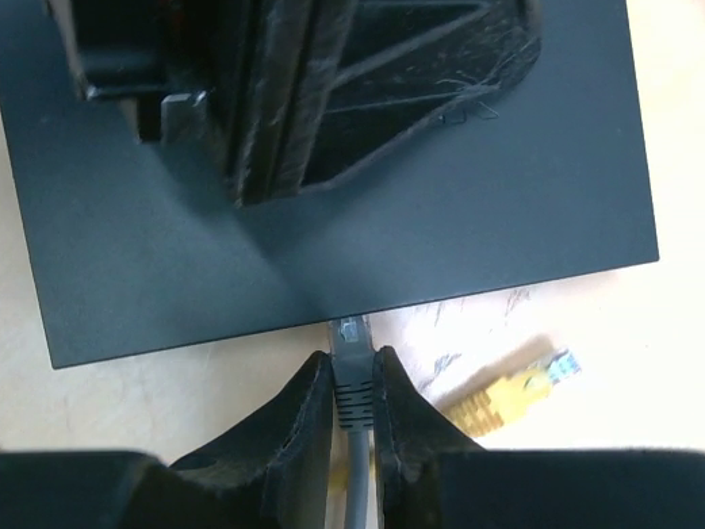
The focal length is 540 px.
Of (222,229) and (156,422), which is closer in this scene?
(222,229)

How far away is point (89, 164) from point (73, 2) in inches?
2.60

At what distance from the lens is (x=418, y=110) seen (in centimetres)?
10.9

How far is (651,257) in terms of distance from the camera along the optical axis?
0.125m

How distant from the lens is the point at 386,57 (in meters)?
0.092

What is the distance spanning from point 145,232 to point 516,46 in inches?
3.54

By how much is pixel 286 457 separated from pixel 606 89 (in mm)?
111

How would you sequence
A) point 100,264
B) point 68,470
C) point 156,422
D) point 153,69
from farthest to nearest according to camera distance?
1. point 156,422
2. point 100,264
3. point 153,69
4. point 68,470

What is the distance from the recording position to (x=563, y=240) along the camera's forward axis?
0.407ft

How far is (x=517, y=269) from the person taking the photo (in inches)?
4.87

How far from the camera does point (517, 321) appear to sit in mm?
158

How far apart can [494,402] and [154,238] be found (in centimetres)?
10.4

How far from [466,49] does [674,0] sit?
4.25 inches

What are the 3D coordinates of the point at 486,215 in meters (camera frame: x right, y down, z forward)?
(0.031, -0.011, 0.124)

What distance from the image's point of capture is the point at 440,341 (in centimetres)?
15.6

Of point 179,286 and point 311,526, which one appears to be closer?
point 311,526

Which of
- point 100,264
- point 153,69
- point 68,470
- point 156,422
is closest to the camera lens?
point 68,470

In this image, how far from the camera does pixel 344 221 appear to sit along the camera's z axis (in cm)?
12.6

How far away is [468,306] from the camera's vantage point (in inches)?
6.19

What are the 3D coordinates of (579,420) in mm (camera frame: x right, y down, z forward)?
(70, 48, 160)

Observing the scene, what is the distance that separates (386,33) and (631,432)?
0.466 ft

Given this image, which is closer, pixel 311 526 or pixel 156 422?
pixel 311 526

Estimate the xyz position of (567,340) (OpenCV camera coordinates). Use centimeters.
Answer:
(6.6, 2.3, 16.0)
